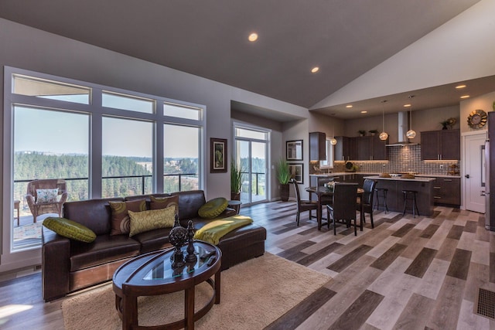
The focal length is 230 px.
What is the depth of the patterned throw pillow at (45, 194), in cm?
347.9
